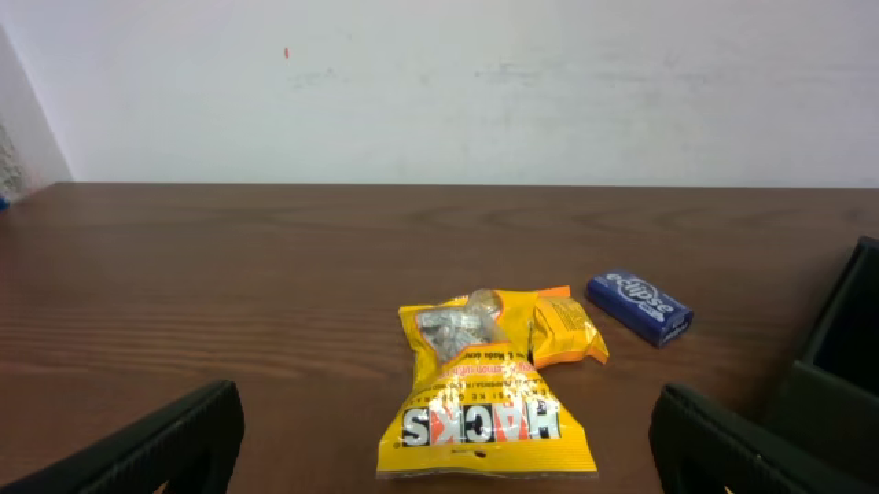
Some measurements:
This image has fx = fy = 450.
Q1. To switch this shot from landscape to portrait, suppose you rotate it a quarter turn to the right, clockwise. Would the yellow packet near (484,423) then sit below or above the blue wrapper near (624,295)?
A1. Above.

Q2. Which of the yellow packet near (484,423) or the blue wrapper would a right-to-left scan of the image pass over second?
A2. The yellow packet.

